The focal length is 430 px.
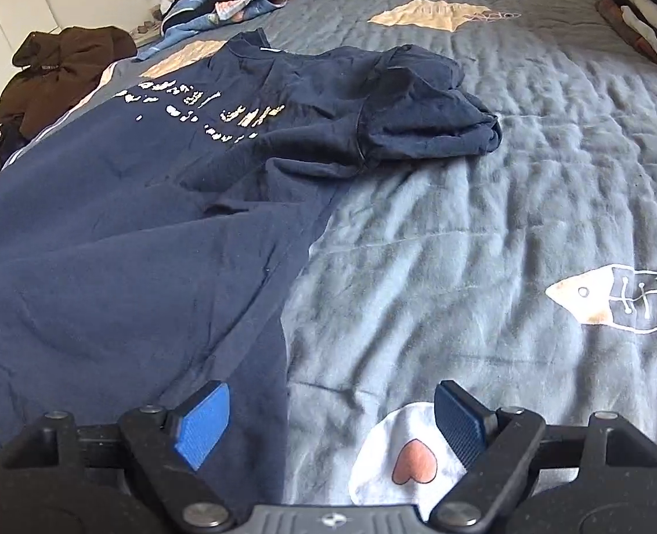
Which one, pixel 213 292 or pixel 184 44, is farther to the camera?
pixel 184 44

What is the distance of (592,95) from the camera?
379 millimetres

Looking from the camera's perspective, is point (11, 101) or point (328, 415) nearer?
point (328, 415)

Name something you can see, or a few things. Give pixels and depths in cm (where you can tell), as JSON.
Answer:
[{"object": "shirt", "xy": [104, 243]}, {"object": "bedspread", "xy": [511, 184], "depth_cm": 31.8}, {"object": "pink heart", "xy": [406, 460], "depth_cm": 19.9}]

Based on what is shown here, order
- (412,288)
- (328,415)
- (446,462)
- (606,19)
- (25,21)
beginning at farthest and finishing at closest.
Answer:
(25,21)
(606,19)
(412,288)
(328,415)
(446,462)

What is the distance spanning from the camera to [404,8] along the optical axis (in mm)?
743

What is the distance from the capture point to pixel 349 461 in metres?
0.21

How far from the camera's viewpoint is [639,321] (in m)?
0.21

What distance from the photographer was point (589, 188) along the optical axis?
0.945 feet

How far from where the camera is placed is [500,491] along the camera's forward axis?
60 millimetres

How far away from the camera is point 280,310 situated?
27.2 cm

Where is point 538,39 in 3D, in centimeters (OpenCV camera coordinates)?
(30.2, -33.4, 51.2)

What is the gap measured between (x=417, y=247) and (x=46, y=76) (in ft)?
4.62

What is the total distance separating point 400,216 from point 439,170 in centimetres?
6.4

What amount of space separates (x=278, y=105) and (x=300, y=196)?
15.8cm

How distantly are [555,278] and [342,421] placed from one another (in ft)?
0.51

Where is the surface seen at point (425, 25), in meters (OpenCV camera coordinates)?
(0.165, -0.416, 0.645)

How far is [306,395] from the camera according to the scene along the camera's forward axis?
0.785 feet
